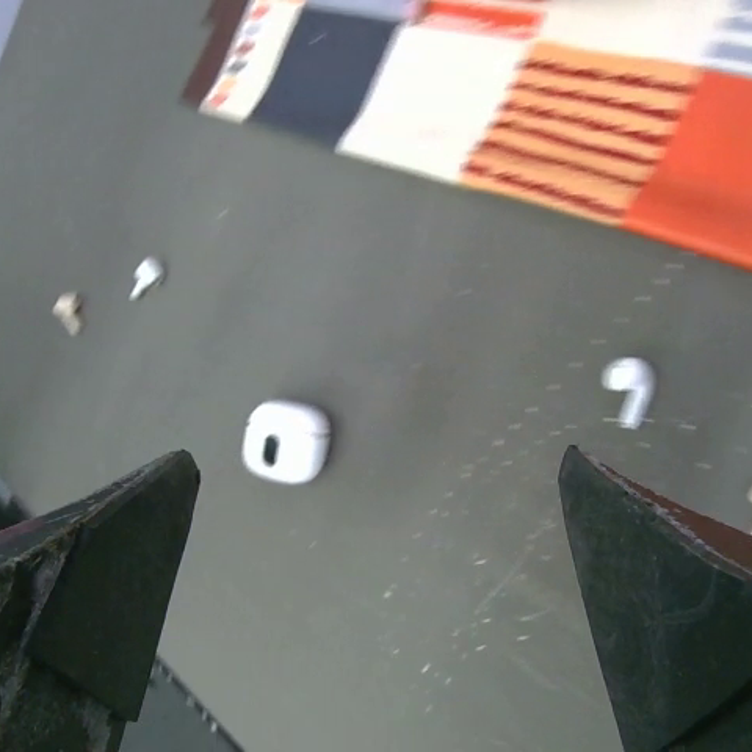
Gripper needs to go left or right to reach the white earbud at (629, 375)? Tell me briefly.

The white earbud at (629, 375) lies to the gripper's right.

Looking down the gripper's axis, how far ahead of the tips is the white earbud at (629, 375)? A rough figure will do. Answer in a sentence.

For the fingertips to be even with the white earbud at (629, 375), the arm must advance 10 cm.

